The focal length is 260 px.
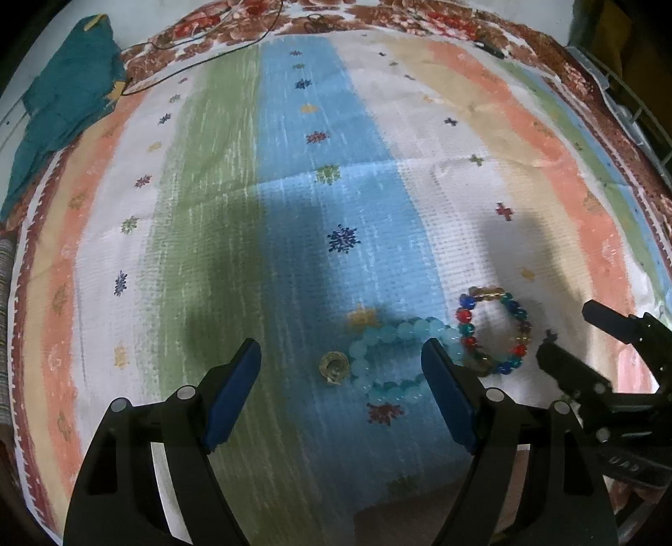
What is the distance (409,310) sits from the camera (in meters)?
0.164

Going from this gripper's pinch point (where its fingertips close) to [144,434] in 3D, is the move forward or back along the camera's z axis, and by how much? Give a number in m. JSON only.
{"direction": "back", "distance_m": 0.075}

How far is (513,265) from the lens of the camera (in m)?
0.173

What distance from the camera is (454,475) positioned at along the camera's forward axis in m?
0.124

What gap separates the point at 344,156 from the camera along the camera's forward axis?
20.6 cm

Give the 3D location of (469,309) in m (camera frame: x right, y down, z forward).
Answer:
(0.089, 0.022, 0.163)

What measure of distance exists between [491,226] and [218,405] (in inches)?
8.47

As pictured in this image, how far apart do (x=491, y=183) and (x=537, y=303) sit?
115 mm

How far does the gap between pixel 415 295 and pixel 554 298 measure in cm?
13.3

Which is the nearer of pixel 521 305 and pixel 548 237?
pixel 521 305

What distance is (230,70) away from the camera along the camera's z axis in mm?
275

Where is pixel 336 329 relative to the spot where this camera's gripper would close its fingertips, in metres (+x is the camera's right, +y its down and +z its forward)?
(-0.002, -0.002, 0.029)

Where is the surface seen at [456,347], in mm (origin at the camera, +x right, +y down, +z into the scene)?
(77, 47, 155)

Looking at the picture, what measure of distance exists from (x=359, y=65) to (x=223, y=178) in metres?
0.263

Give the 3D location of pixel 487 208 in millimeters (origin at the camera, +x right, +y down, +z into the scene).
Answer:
(125, -58, 188)

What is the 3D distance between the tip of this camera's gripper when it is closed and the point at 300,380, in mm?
39

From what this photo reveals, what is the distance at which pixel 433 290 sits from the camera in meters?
0.167

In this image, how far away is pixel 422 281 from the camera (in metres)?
0.169

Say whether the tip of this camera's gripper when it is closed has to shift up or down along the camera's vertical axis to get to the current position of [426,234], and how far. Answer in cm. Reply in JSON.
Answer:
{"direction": "up", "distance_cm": 6.6}

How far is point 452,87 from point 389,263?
30.3 cm

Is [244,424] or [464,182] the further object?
[464,182]

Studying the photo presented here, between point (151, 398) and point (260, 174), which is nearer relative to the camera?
point (151, 398)

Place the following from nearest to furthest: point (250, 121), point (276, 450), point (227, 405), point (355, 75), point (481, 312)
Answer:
point (227, 405) < point (276, 450) < point (481, 312) < point (250, 121) < point (355, 75)

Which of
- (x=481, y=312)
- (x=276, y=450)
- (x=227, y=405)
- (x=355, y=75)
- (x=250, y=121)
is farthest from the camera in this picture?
(x=355, y=75)

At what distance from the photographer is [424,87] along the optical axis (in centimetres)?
25.8

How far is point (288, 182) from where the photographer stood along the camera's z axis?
19.6cm

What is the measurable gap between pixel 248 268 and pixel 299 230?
4.5 centimetres
